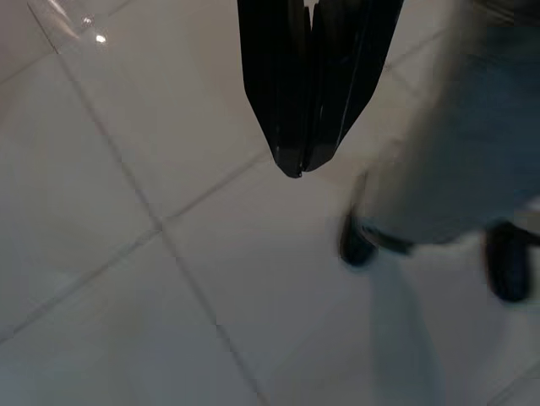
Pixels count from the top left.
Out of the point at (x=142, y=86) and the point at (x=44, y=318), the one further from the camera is the point at (x=142, y=86).
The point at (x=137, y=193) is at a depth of sixty-six centimetres.
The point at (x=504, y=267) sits fifty-five centimetres from the camera.
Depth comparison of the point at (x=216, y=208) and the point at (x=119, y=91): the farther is the point at (x=119, y=91).
